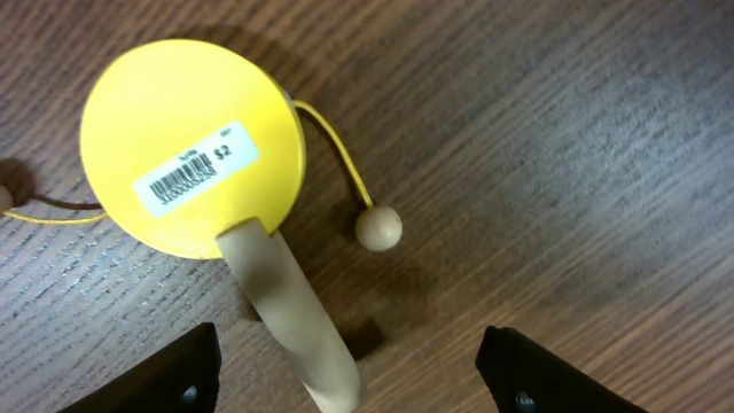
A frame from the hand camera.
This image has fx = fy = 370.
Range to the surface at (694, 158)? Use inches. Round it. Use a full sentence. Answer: The estimated depth of the surface at (694, 158) from the camera is 4 inches.
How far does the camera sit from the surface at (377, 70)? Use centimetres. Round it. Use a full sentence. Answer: Along the camera's viewing axis, the surface at (377, 70) is 9 centimetres out.
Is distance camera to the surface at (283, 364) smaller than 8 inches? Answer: yes
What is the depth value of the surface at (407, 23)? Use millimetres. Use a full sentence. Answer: The surface at (407, 23) lies at roughly 89 millimetres from the camera.
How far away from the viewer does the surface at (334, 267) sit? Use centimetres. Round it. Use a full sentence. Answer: From the lens, the surface at (334, 267) is about 11 centimetres away.
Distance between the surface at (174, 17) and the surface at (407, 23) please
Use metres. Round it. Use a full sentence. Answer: The direct distance between the surface at (174, 17) and the surface at (407, 23) works out to 0.05 metres.
